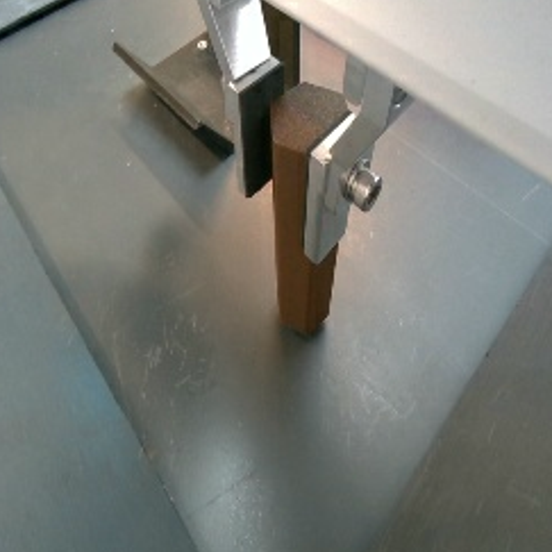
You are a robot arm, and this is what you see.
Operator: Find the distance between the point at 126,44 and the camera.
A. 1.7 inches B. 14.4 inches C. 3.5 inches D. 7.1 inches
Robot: B
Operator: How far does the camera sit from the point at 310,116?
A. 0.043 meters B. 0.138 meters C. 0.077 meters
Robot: B
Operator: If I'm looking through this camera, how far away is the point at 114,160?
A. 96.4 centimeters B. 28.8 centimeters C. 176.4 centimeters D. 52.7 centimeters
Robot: B
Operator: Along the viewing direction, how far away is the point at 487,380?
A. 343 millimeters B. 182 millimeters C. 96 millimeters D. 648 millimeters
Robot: B
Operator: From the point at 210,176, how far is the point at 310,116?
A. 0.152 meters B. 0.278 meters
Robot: A
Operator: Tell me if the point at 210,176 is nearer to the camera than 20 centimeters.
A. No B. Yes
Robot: A
